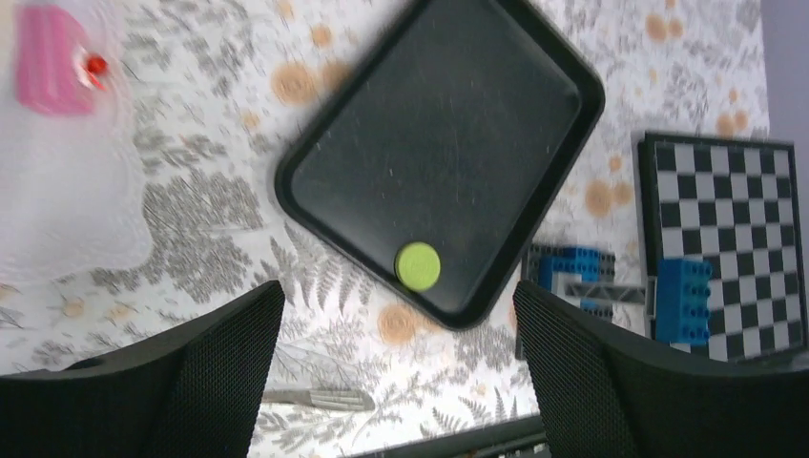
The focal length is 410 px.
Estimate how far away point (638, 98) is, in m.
0.529
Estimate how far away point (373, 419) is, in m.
0.376
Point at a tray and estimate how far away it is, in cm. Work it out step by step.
Location: (430, 159)
Endpoints: (356, 71), (547, 208)
Apparent size = √((547 - 356)² + (208 - 71)²) = 235 px
Actual size ≈ 23.7 cm
Depth = focal length · actual size / apparent size = 410 · 23.7 / 235 = 41.3 cm
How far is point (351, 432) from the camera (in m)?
0.368
